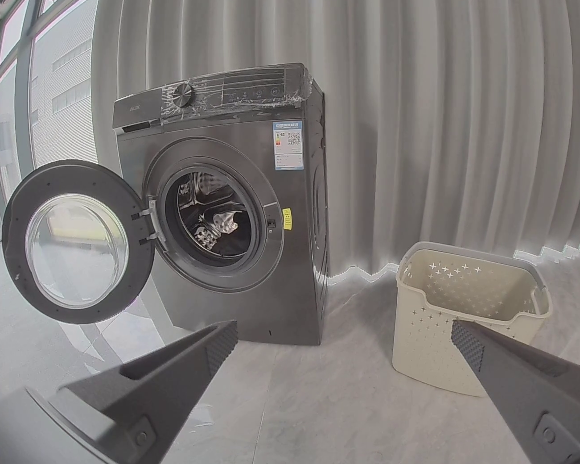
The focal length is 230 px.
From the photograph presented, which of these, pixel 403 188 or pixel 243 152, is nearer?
pixel 243 152

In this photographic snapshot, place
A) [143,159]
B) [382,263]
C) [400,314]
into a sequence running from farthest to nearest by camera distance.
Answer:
[382,263], [143,159], [400,314]

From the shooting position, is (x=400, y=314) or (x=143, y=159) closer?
(x=400, y=314)

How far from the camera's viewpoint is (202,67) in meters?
0.860

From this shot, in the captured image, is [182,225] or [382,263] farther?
[382,263]

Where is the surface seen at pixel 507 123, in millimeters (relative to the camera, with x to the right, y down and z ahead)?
(918, -463, 649)

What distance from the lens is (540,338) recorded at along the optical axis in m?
0.516

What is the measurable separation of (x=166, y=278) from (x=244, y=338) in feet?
1.108

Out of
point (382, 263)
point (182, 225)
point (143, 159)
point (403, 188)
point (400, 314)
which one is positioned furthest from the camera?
point (382, 263)

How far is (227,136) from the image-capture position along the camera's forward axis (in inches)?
20.58

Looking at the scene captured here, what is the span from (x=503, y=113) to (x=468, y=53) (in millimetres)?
311

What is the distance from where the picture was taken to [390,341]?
28.70 inches

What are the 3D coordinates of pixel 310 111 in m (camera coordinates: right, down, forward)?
(0.039, -0.286, 0.508)

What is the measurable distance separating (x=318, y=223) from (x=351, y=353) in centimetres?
44.9

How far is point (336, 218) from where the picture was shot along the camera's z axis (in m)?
1.016

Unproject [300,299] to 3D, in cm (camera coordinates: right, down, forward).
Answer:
(2.7, 19.7, 67.5)

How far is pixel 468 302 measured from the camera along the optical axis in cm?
59.4

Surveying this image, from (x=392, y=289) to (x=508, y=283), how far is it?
1.741 ft

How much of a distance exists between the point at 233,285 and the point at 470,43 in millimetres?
1277

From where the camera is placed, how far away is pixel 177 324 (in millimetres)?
880

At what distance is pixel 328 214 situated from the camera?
100.1 cm

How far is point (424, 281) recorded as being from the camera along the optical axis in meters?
0.666

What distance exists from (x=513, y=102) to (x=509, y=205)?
1.664 feet
